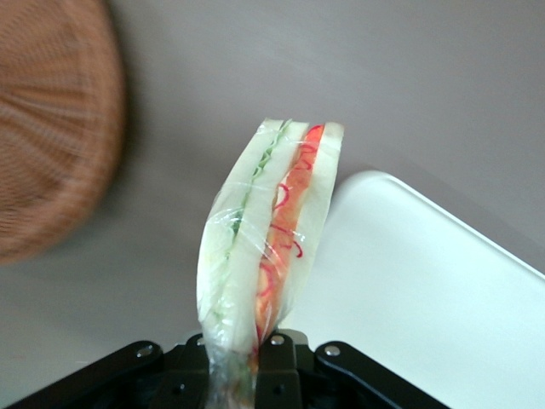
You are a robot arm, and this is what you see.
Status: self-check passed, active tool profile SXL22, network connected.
(1) Give the depth of the sandwich @ 267,246 relative to the camera. In centimetres, please. Answer in JSON.
Solution: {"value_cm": 12.5}
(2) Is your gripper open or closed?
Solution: My gripper is closed around a wrapped item.
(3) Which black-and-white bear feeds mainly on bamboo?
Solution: The giant panda
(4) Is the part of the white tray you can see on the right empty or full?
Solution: The visible part of the white tray is empty.
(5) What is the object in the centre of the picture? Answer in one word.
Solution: Sandwich
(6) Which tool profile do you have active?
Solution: Tool profile SXL22
